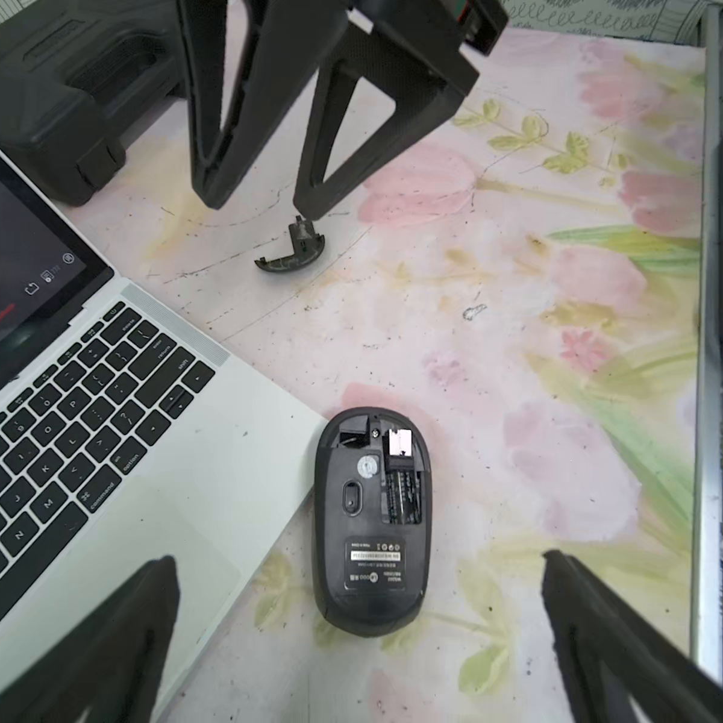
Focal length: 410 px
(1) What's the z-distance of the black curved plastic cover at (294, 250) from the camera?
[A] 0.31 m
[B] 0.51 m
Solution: A
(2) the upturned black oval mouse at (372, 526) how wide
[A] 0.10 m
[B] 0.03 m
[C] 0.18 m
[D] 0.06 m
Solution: D
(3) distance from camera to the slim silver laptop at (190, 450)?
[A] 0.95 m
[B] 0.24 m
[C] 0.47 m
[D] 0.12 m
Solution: B
